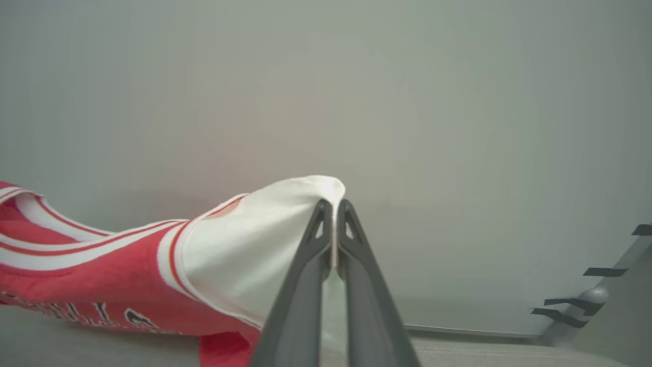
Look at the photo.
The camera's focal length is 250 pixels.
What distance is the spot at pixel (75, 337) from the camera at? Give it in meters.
0.260 meters

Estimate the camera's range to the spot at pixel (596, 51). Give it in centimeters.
23.0 centimeters

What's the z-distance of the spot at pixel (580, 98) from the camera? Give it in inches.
10.1 inches

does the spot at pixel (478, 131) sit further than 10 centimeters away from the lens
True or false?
true

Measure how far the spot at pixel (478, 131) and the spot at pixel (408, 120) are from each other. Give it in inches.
3.3 inches

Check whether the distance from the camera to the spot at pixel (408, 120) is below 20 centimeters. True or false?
false

